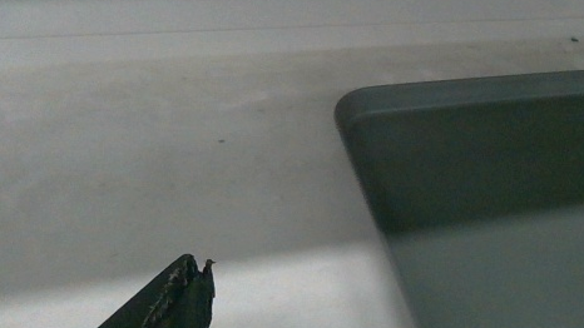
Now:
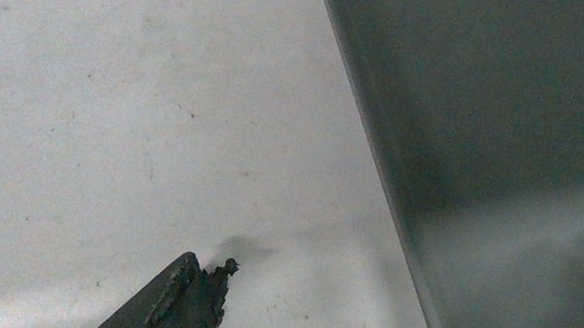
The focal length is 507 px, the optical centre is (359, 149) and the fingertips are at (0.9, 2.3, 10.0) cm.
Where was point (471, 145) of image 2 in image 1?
[415, 206]
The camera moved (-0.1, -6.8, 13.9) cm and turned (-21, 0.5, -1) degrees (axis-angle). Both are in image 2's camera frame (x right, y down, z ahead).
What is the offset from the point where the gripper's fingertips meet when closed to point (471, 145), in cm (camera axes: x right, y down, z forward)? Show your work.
Match in image 1: (415, 206)
Lens distortion: small
Without the rotation = (415, 206) rotated by (21, -0.5, 1) degrees = (413, 18)
Parallax in y = 18 - 145 = -127 px
Pixels from centre = 18 - 149 = -131 px
Depth = (focal length * move down - pixels from centre * move ahead) / parallax = (507 * (-6.8) - (-131) * 13.9) / (-127) = (-3447.6 - (-1820.9)) / (-127) = -1626.7 / (-127) = 12.8 cm
Right of the camera = (x - centre x) * depth / focal length = (471 - 359) * 12.8 / 507 = 2.8 cm
Down from the camera = (y - centre y) * depth / focal length = (145 - 149) * 12.8 / 507 = -0.1 cm
From the fingertips = (right, down, depth) - fingertips = (2.8, -0.1, 12.8) - (0.9, 2.3, 10.0) = (1.9, -2.4, 2.8) cm
Between the fingers? no
